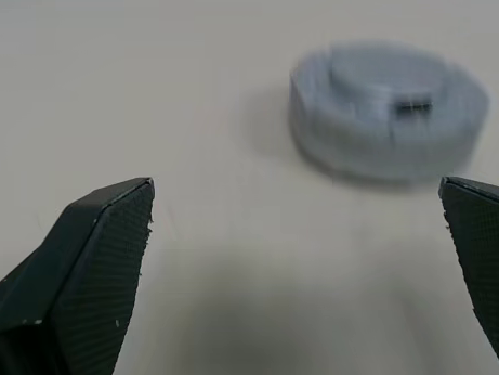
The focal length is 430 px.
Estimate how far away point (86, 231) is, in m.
0.068
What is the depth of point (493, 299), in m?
0.080
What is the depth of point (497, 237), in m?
0.079
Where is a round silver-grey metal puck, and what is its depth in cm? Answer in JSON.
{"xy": [384, 111], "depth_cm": 16.7}
